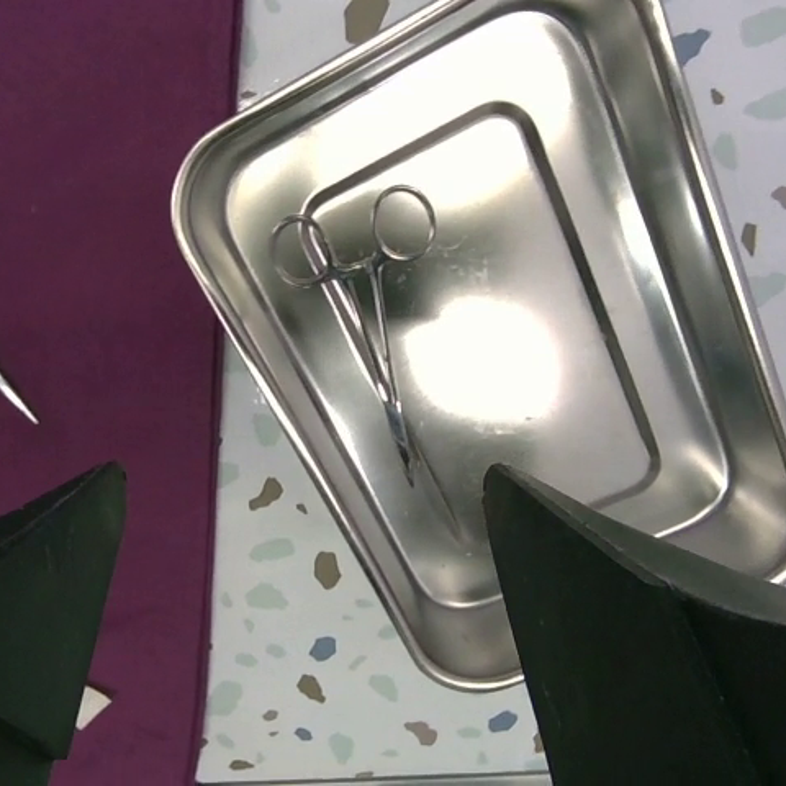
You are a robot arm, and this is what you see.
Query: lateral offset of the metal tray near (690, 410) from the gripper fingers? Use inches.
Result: Maybe 6.2 inches to the right.
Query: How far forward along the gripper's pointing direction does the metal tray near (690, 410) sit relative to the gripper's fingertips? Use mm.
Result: 84 millimetres in the pointing direction.
